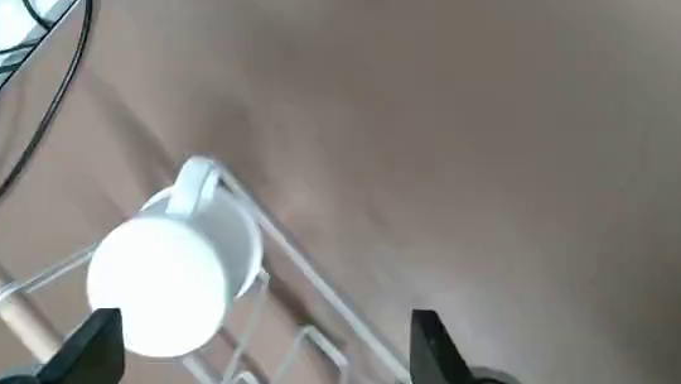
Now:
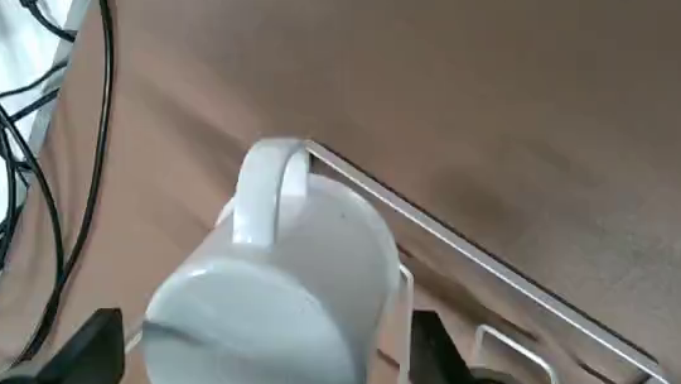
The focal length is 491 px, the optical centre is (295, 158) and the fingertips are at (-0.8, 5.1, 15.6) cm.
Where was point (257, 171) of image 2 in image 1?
[192, 172]
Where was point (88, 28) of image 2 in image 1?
[67, 25]
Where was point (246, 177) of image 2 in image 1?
[184, 174]
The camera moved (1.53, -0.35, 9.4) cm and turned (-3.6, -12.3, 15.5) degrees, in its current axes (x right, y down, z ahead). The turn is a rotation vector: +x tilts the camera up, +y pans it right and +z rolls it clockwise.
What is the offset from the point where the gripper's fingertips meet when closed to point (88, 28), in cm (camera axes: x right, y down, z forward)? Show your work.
Same point in image 1: (67, 25)
Lens distortion: small
Without the rotation = (67, 25) rotated by (3.6, 12.3, -15.5) degrees = (153, 52)
Disparity in x = 153 - 88 = 65 px
Pixels from centre = 153 - 295 = -142 px
Depth = (focal length * move right - pixels from centre * move ahead) / disparity = (491 * 1.53 - (-142) * 9.4) / 65 = (751.23 - (-1334.8)) / 65 = 2086.03 / 65 = 32.1 cm
Right of the camera = (x - centre x) * depth / focal length = (88 - 295) * 32.1 / 491 = -13.5 cm
Down from the camera = (y - centre y) * depth / focal length = (28 - 158) * 32.1 / 491 = -8.5 cm
Offset = (right, down, depth) - fingertips = (-13.5, -8.5, 32.1) - (-0.8, 5.1, 15.6) = (-12.7, -13.6, 16.5) cm
Between the fingers? no
